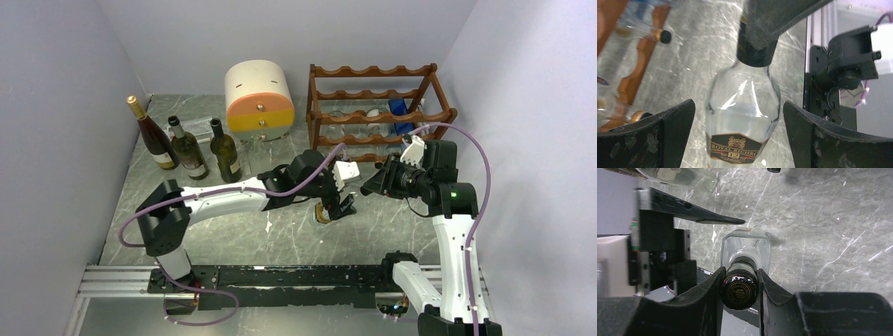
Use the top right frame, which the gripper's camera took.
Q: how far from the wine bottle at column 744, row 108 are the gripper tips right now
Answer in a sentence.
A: The distance separating the wine bottle at column 744, row 108 from the fingertips is 0.034 metres.
